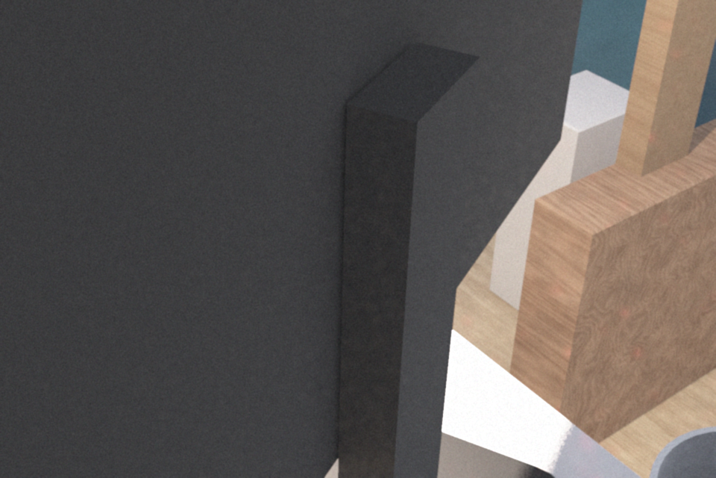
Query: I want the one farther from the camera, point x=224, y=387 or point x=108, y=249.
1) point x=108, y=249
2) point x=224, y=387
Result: 2
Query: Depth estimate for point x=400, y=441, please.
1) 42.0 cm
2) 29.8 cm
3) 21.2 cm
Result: 1
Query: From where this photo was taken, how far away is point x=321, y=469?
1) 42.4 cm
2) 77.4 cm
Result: 1
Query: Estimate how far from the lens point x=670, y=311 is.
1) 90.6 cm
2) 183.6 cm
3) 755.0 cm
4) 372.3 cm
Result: 2
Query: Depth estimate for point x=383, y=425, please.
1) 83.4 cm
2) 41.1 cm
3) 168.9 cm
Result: 2
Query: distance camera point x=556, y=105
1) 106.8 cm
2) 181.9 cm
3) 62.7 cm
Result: 3
